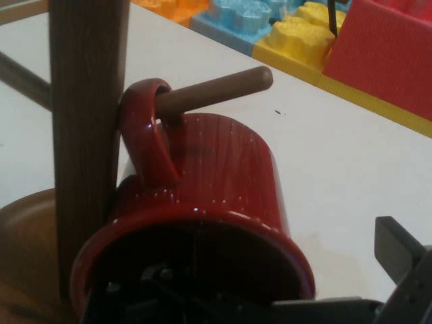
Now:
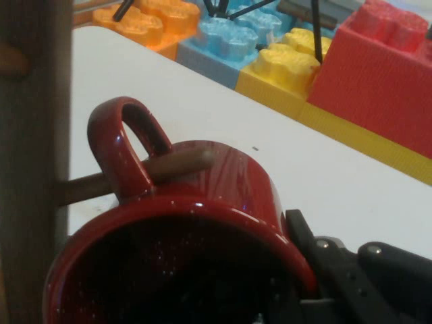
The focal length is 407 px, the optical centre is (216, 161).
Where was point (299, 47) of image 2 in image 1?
[313, 20]
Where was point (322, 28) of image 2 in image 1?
[336, 2]
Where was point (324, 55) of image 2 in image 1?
[338, 27]
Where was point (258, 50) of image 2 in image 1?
[271, 24]
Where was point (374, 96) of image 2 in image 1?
[392, 66]
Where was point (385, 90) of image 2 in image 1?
[403, 59]
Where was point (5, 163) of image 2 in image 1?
[72, 77]
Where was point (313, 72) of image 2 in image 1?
[328, 44]
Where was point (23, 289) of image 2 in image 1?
[78, 219]
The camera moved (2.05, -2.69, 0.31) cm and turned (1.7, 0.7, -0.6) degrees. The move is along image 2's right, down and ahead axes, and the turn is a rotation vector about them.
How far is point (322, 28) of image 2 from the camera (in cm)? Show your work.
Match in image 1: (336, 2)
Lens distortion: small
Without the rotation = (336, 2) rotated by (-1.7, -0.7, 0.6) degrees = (331, 18)
Shift in y = 18 - 28 = -10 px
Pixels from centre = 18 - 161 = -143 px
Depth = (focal length * move down - pixels from centre * move ahead) / shift = (407 * (-2.69) - (-143) * 0.31) / (-10) = (-1094.83 - (-44.33)) / (-10) = -1050.5 / (-10) = 105.0 cm
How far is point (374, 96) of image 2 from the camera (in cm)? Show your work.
Match in image 1: (392, 66)
Lens distortion: small
Without the rotation = (392, 66) rotated by (-1.7, -0.7, 0.6) degrees = (386, 81)
Shift in y = 81 - 96 = -15 px
Pixels from centre = 81 - 161 = -80 px
Depth = (focal length * move down - pixels from centre * move ahead) / shift = (407 * (-2.69) - (-80) * 0.31) / (-15) = (-1094.83 - (-24.8)) / (-15) = -1070.03 / (-15) = 71.3 cm
